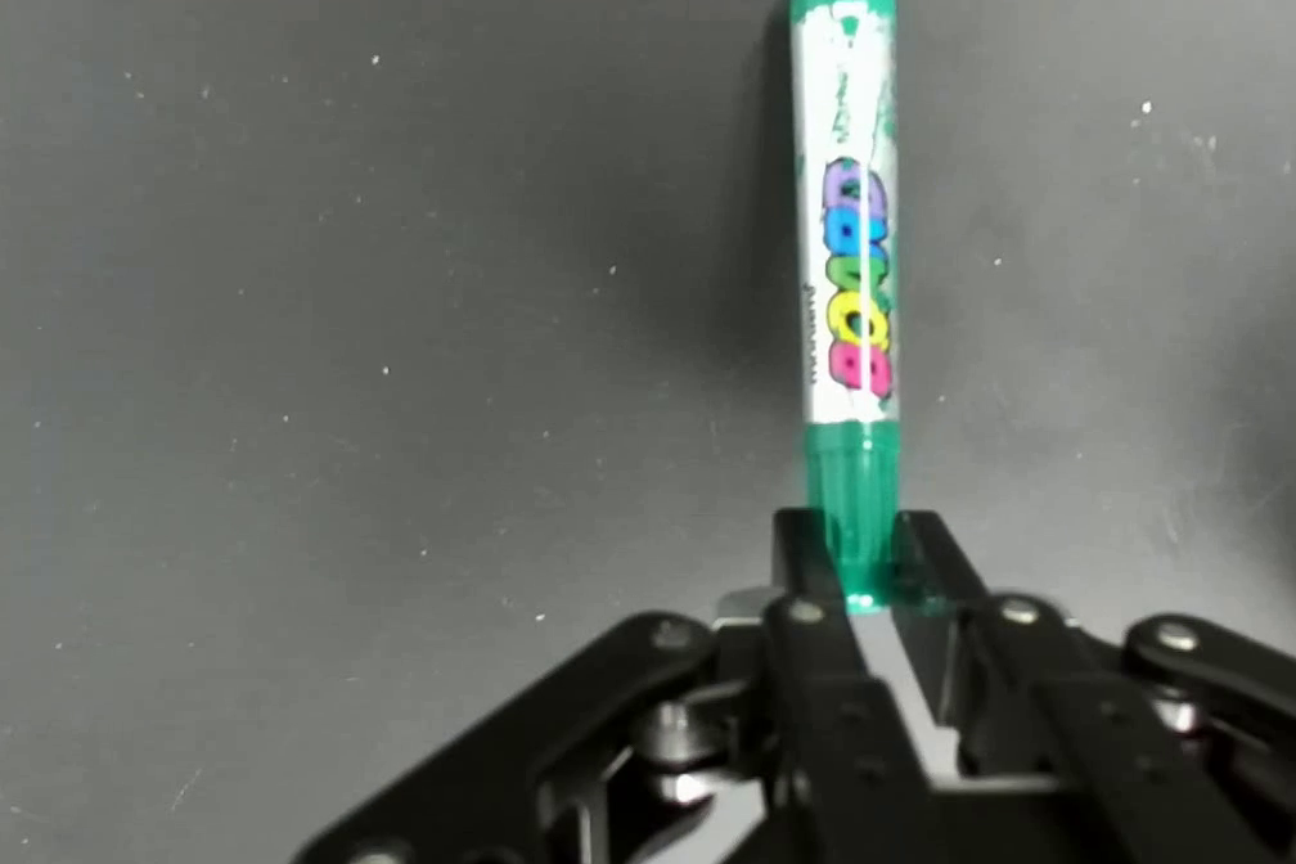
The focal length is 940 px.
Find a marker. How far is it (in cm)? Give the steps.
Location: (828, 274)
Endpoints: (802, 306), (896, 305)
Span in the image = √((896 - 802)² + (306 - 305)²) = 94 px
Real span ≈ 1.6 cm
Distance = focal length × real span / span in the image = 940 × 1.6 / 94 = 16.0 cm
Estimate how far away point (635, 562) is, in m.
0.21
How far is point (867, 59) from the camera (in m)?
0.16
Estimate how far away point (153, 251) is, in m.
0.21
